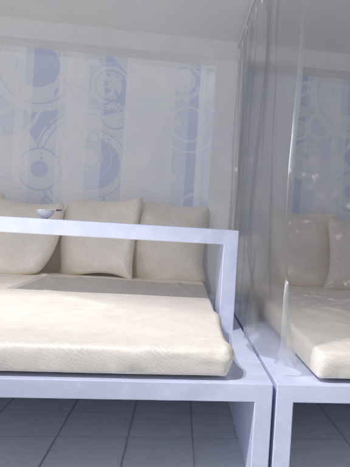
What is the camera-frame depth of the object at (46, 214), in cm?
255.4
